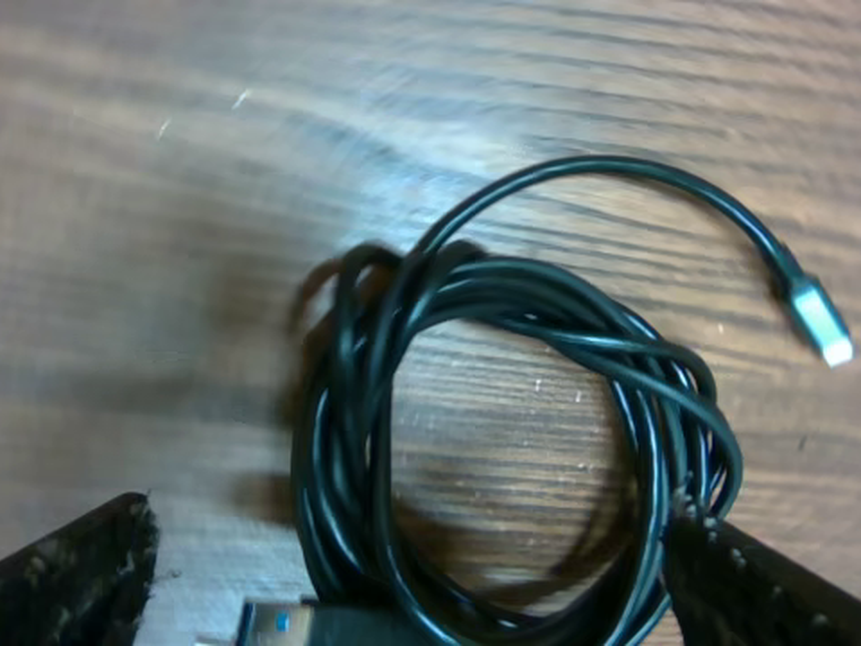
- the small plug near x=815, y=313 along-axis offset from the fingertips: 8.5 cm
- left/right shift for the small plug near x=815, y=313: right 11.8 cm
